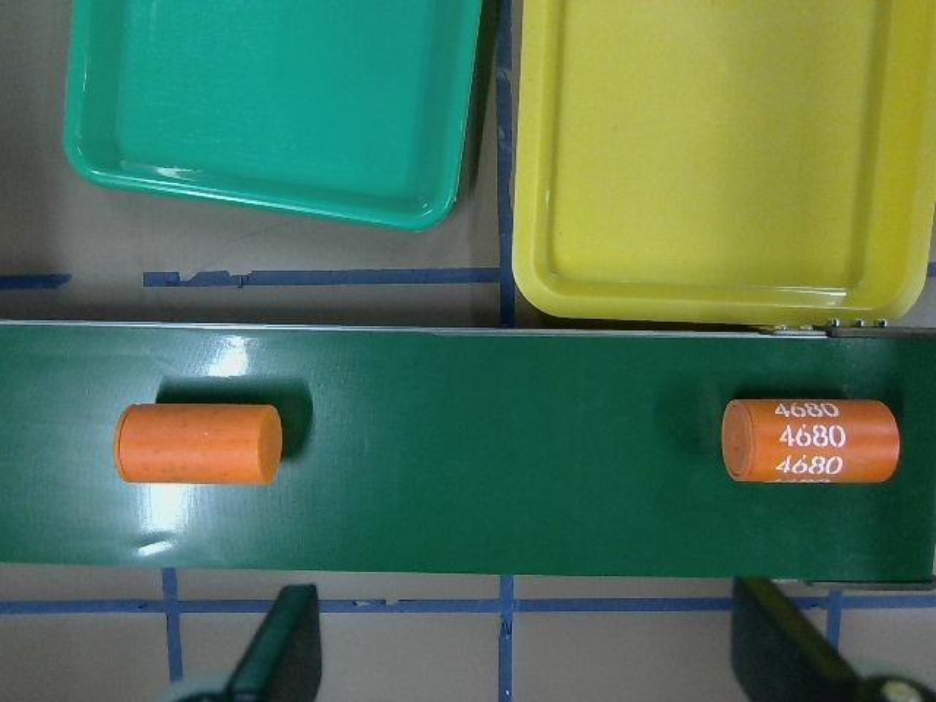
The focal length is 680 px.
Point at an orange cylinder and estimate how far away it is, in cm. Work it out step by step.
Position in the image: (775, 439)
Edges: (810, 399), (810, 481)
Size in the image = 481 − 399 = 82 px
Actual size ≈ 4.5 cm
Depth = focal length × actual size ÷ size in the image = 680 × 4.5 ÷ 82 = 37.3 cm
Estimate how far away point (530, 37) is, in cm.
41.9
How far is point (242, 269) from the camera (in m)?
0.465
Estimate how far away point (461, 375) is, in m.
0.400
